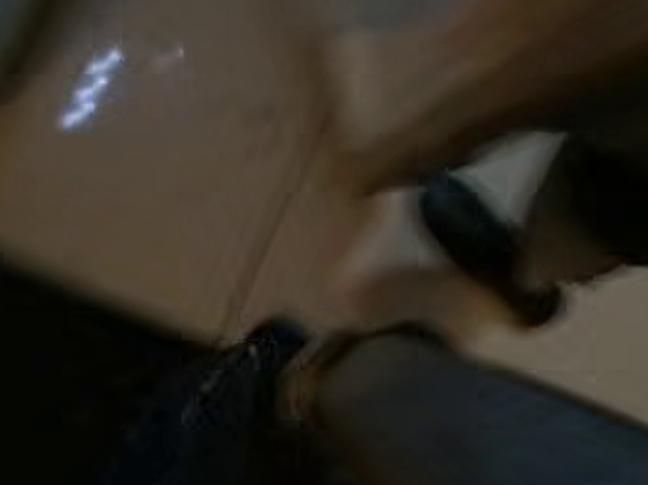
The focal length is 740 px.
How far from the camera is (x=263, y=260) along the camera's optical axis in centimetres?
70.8

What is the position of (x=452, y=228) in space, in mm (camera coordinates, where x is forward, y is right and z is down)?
(730, 128, -14)

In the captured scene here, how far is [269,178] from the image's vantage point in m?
0.715

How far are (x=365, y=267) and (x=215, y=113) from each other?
19.9 centimetres

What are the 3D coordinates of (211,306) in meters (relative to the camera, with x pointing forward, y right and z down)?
(0.695, -0.100, 0.059)

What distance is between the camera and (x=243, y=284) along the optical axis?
702 millimetres

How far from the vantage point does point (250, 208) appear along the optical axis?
2.328 feet

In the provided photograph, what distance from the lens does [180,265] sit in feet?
2.270

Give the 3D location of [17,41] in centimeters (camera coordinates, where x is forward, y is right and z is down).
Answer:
(66.5, -25.3, -16.7)

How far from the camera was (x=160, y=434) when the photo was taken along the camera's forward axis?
8.4 cm

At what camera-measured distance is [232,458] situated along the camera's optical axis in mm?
102

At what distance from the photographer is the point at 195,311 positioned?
0.691 m

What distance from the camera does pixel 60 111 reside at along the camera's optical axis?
67.5 cm
